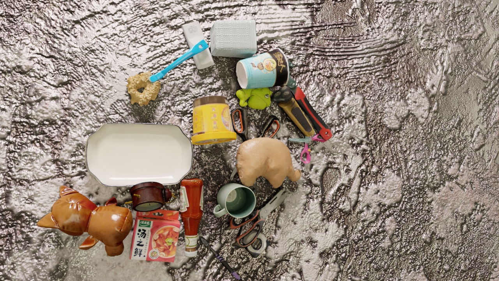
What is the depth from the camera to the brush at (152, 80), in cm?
93.4
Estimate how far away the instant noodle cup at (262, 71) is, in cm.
98.4
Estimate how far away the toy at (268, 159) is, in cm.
100.7
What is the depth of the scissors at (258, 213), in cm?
101.4
